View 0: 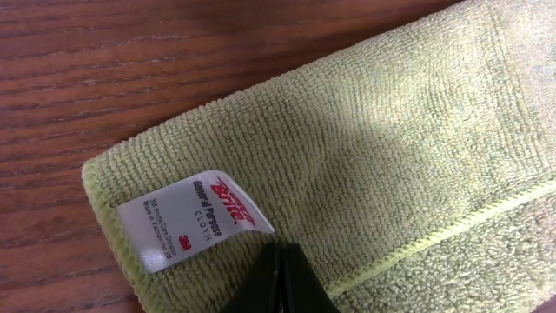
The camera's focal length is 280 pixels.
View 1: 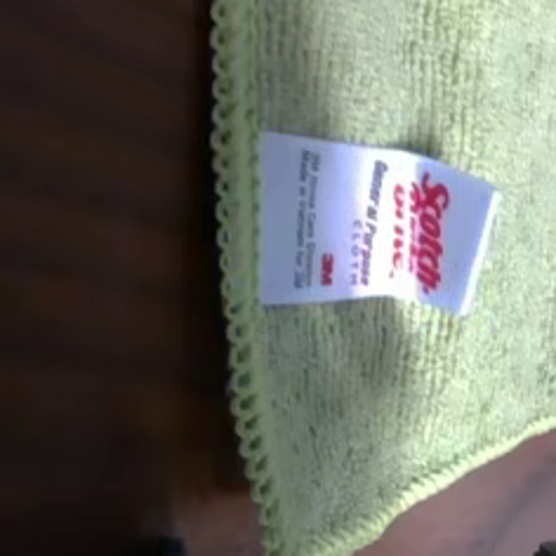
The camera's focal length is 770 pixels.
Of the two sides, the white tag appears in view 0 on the left.
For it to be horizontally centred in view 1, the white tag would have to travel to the left.
